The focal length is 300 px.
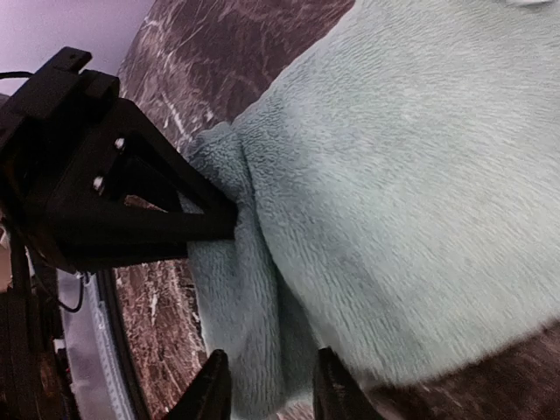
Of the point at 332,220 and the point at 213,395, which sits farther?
the point at 332,220

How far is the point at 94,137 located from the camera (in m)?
0.104

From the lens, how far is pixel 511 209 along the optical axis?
0.223 feet

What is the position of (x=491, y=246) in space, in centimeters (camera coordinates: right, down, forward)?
(6.4, 1.0, 7.1)

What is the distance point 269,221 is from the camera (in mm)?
118

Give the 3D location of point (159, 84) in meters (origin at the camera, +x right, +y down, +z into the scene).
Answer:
(-0.115, -0.129, 0.274)

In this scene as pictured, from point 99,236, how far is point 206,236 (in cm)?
4.4

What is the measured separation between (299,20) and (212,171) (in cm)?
9.9

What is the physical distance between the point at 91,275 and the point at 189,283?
273mm

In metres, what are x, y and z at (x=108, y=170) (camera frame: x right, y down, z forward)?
(-0.067, -0.017, 0.110)

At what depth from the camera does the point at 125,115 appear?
0.384 ft

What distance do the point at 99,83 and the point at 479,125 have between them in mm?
138

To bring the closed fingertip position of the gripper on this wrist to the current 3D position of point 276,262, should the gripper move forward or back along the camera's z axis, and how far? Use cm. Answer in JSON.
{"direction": "forward", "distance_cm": 2.0}

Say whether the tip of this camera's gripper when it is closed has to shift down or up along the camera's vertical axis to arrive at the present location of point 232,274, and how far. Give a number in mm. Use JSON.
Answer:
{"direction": "up", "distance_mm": 26}

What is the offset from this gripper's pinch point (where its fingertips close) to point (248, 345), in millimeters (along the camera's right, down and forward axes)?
(-9, -3, 8)

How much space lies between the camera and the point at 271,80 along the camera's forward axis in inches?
6.05

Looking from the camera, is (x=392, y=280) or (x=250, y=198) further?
(x=250, y=198)

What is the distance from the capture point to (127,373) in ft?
0.857

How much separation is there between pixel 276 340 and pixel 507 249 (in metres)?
0.082

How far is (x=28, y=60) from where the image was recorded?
38.2 cm

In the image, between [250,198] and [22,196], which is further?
[250,198]

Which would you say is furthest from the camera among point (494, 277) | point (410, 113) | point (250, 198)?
point (250, 198)

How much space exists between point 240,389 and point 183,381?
4.58 inches

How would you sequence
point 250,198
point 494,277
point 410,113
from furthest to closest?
1. point 250,198
2. point 410,113
3. point 494,277

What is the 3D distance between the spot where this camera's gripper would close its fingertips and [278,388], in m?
0.011

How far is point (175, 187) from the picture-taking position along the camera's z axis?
129 mm

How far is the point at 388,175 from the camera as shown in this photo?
9.5cm
